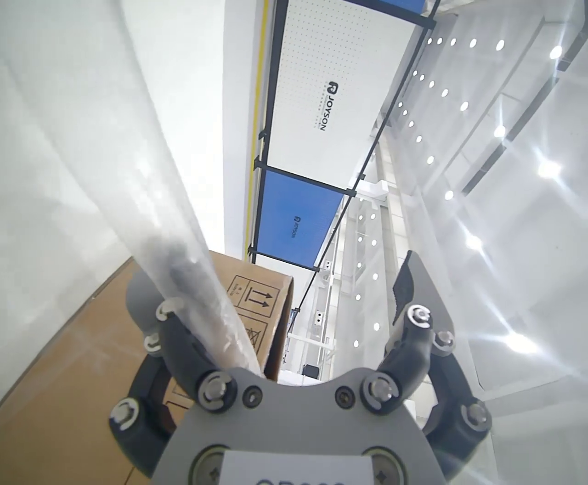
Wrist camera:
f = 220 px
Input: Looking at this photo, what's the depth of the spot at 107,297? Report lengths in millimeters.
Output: 189 millimeters
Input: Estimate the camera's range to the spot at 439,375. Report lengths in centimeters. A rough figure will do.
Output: 7 centimeters
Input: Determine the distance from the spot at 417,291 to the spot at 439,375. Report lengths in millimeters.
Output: 33 millimeters
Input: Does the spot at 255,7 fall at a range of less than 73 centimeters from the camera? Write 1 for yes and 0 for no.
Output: 0
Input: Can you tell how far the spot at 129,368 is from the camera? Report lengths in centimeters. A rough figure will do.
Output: 16 centimeters
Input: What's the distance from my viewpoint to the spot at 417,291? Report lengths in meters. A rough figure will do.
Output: 0.09 meters
